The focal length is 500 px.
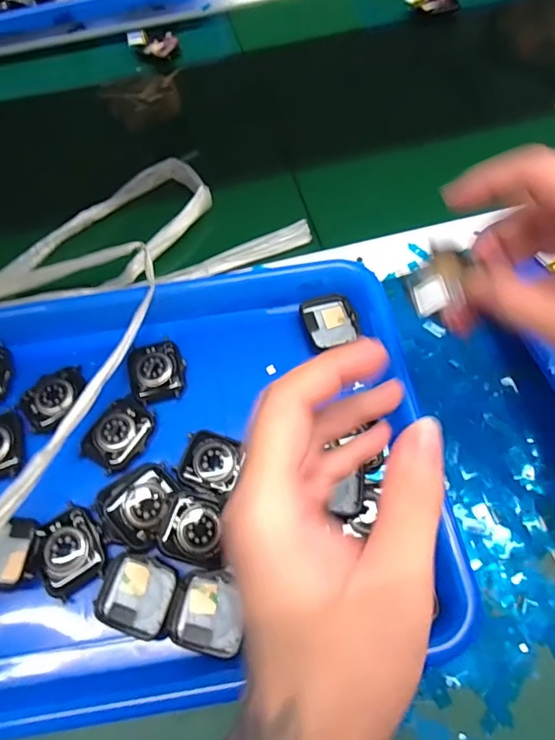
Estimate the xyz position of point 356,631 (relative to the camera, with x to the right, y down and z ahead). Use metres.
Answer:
(0.024, 0.079, 0.158)

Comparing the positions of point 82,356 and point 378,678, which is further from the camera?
point 82,356

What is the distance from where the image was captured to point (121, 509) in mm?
295

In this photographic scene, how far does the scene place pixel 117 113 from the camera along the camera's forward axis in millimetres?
1029

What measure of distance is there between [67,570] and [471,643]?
8.89 inches

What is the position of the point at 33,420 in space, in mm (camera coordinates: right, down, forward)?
(-163, 33, 335)

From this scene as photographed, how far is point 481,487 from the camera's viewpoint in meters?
0.319

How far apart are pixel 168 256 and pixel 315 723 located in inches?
13.69

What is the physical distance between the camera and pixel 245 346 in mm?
363

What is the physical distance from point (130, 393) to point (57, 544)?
0.332 feet

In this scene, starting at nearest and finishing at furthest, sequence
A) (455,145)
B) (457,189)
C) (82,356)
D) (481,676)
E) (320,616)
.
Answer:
(320,616)
(457,189)
(481,676)
(82,356)
(455,145)

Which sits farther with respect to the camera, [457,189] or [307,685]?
[457,189]

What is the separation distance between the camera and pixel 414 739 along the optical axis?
0.876 ft

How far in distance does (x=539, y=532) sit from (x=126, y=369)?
11.03 inches

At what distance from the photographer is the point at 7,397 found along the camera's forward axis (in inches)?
13.60

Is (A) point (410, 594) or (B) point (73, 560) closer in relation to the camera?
(A) point (410, 594)

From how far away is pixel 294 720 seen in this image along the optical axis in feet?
0.524

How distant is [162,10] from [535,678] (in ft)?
2.371

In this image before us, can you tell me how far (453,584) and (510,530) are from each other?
2.34 inches

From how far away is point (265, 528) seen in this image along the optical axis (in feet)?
0.546

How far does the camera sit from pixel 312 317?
1.193 feet

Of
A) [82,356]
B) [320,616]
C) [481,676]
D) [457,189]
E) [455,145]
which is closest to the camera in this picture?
[320,616]

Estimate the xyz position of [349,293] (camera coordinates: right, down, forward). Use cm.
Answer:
(5.2, -5.6, 36.0)
